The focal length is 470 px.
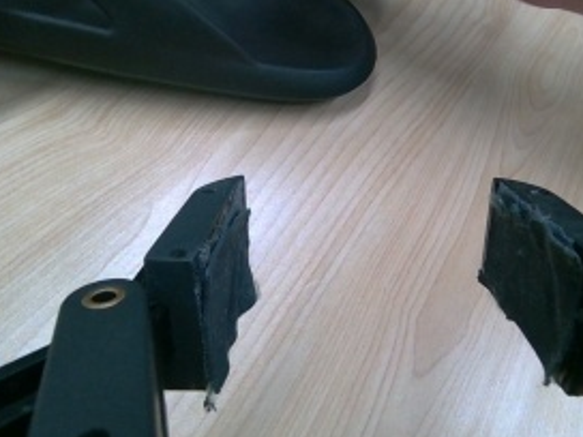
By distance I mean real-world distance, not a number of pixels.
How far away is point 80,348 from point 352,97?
223mm

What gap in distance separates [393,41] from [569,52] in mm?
155

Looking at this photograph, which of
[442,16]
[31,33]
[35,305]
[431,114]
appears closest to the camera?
[35,305]

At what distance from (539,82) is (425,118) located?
4.40 inches

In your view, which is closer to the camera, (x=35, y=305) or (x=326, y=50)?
(x=35, y=305)

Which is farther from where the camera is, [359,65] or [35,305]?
[359,65]

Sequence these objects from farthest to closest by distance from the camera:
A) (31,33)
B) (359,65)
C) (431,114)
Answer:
(431,114), (359,65), (31,33)

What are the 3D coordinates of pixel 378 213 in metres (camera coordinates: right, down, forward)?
(0.042, -0.003, 0.223)

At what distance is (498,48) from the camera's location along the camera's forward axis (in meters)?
0.318

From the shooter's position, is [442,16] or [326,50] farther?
[442,16]

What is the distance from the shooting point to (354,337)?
0.623 ft

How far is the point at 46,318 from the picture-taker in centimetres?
17.0

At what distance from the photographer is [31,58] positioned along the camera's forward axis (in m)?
0.223

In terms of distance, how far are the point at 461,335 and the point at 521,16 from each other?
0.279 m

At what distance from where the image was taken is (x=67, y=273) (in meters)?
0.179

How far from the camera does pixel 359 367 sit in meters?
0.184

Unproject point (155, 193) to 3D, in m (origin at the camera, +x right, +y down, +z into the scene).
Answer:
(-0.058, -0.011, 0.203)

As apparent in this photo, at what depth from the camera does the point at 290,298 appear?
0.631 ft

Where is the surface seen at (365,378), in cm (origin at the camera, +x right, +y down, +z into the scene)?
(2.9, 6.3, 18.3)

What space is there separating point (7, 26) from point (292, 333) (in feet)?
0.564

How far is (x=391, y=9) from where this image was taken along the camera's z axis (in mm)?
311

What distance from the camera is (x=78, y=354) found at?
2.46 inches

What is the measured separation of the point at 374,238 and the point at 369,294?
28 millimetres
